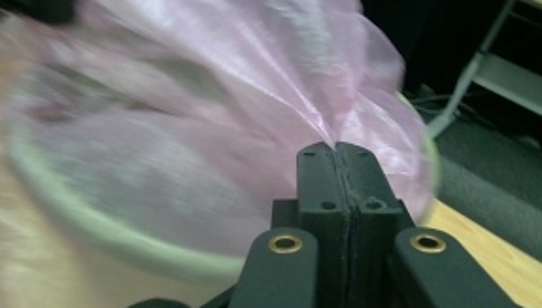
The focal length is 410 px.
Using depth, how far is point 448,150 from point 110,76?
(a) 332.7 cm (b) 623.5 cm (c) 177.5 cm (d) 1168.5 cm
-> (c)
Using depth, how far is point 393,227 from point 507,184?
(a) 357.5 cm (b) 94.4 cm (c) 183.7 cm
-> (c)
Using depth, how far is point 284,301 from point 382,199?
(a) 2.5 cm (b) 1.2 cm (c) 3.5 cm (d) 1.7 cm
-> (c)
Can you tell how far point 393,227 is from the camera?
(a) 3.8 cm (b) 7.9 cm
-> (b)
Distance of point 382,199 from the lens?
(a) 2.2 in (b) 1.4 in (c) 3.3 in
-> (c)
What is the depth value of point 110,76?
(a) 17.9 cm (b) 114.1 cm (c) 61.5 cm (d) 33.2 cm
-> (a)
